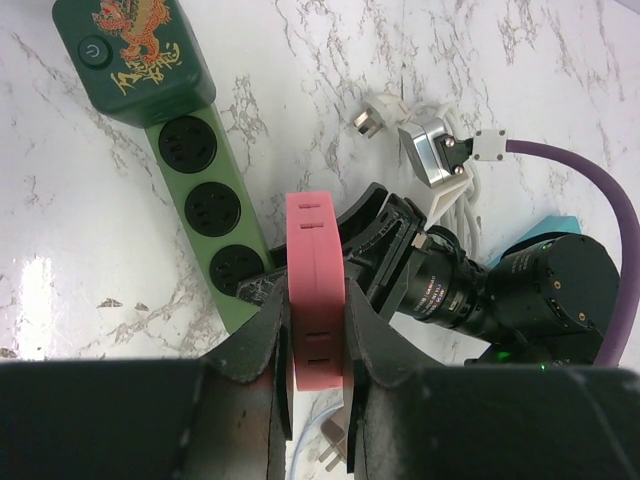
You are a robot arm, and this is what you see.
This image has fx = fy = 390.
1. Which horizontal direction in the camera image points from the light green socket strip toward the plug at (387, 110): left or right?
right
2. If the plug and the light green socket strip traded places, would the plug then be on the left or right of the light green socket strip in the photo?
left
